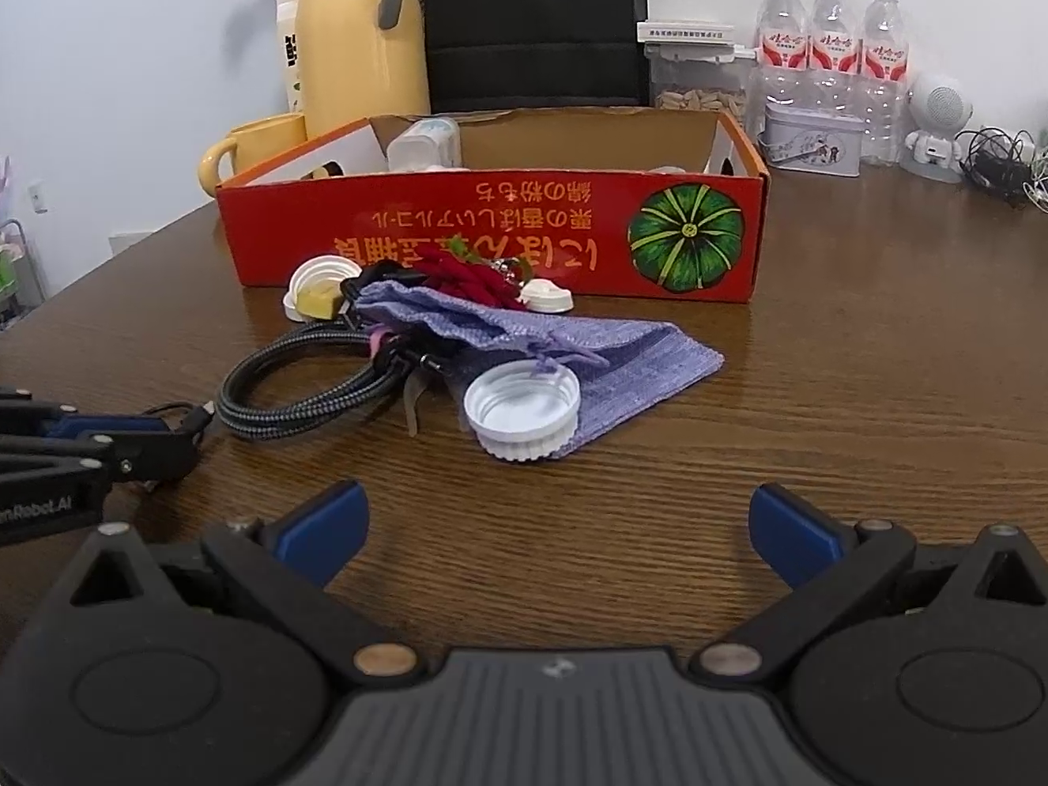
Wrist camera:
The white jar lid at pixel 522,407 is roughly 3.9 centimeters across.
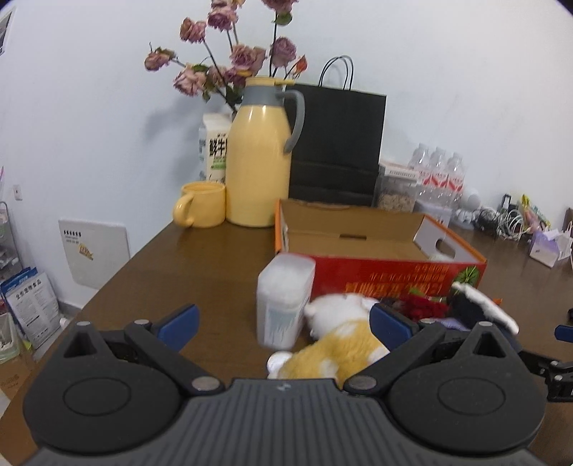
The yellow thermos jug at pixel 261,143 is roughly 13.1 centimeters across.
